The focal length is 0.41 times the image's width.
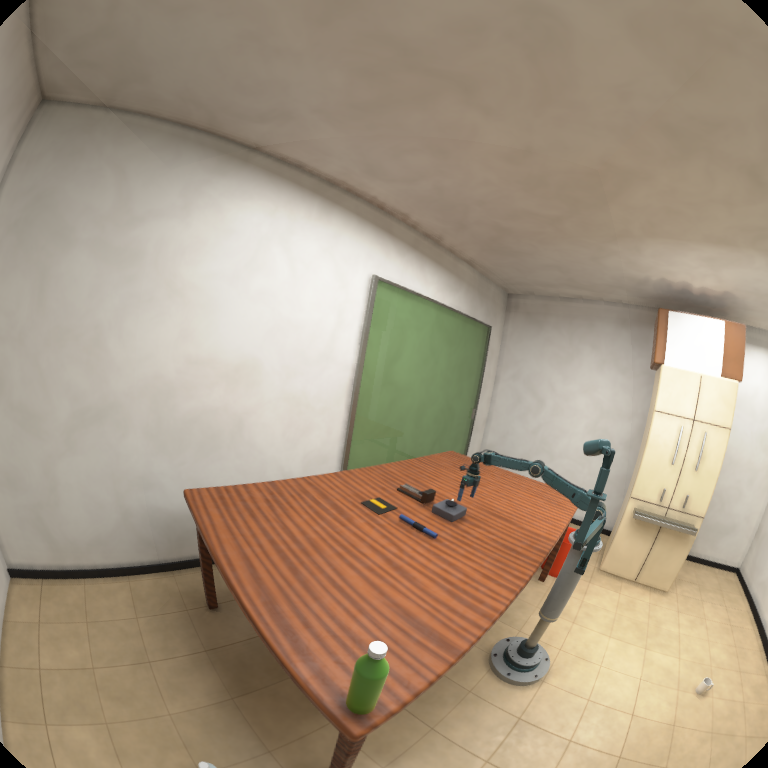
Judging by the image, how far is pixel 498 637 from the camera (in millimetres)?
1442

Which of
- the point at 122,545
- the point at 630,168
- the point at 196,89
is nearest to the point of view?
the point at 196,89

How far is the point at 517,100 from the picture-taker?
2.711ft

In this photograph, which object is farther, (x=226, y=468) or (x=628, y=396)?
(x=628, y=396)

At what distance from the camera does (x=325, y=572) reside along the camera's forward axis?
95.8 centimetres

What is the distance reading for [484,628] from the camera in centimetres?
75.1

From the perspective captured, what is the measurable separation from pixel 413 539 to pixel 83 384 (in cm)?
178.6

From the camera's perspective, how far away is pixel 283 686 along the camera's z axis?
0.951 metres

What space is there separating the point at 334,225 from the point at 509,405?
10.124ft

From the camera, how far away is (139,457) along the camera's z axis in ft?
4.425

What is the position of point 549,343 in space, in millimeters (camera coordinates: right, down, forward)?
(2059, -504, 3550)

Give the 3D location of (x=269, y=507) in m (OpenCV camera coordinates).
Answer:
(-0.528, 0.569, 1.319)

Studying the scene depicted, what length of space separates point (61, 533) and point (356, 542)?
175.0 cm

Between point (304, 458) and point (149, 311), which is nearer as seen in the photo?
point (149, 311)

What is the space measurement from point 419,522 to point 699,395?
8.163 ft

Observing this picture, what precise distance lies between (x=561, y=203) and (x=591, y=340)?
2.227m

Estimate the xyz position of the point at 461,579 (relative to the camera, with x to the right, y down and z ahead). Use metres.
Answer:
(0.292, 0.738, 1.014)

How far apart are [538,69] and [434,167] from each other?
0.932 metres

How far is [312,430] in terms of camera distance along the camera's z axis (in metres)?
2.177

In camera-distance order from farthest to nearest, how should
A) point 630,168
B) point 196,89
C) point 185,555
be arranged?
point 185,555
point 630,168
point 196,89

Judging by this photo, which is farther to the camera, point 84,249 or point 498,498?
point 498,498

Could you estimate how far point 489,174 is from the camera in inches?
57.16

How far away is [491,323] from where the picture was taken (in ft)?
12.293
